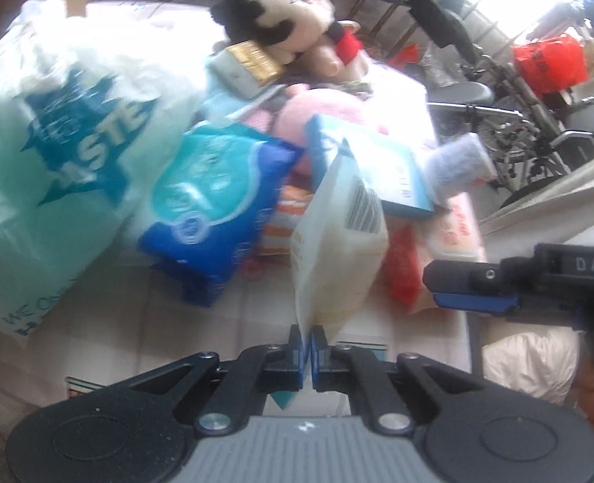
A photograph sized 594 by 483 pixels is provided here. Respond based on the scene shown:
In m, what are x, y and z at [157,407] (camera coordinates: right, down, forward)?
(-0.034, 0.039, 0.060)

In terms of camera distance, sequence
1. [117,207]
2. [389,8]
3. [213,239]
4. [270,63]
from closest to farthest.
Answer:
[117,207]
[213,239]
[270,63]
[389,8]

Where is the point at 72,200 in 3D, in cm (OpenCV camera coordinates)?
(-11.5, -2.3, 12.5)

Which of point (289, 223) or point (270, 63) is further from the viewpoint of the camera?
point (270, 63)

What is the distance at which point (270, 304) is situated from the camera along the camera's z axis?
0.244 m

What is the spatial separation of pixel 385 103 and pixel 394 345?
1.208ft

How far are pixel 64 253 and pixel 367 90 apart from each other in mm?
373

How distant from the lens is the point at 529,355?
916 millimetres

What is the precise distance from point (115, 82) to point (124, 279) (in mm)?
149

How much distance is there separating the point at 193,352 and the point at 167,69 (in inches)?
7.66

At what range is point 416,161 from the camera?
272 millimetres

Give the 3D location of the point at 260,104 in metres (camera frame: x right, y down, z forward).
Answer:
(-0.037, -0.137, 0.282)

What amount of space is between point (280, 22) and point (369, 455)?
14.88 inches

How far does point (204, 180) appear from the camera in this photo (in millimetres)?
186

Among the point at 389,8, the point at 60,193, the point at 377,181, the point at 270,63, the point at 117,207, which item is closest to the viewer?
the point at 60,193

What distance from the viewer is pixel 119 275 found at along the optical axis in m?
0.211

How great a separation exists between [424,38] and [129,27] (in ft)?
5.232

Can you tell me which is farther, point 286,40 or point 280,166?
point 286,40

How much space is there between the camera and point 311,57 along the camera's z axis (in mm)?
326

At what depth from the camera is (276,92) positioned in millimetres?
297

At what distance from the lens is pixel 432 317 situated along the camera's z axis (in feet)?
1.022

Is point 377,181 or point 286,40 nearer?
point 377,181

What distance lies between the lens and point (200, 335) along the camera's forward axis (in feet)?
0.705
